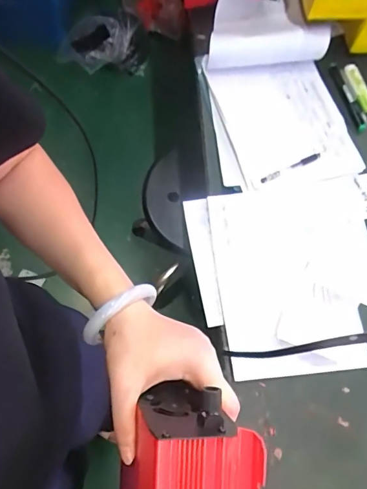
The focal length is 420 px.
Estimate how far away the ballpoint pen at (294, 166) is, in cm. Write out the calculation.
Edges: (260, 181), (320, 154)
Actual span parallel to the image plane ≈ 11.6 cm
Span in pixels = sqrt((320 - 260)^2 + (181 - 154)^2) = 66 px
Depth = focal length * actual span / span in pixels = 420 * 11.6 / 66 = 73.8 cm
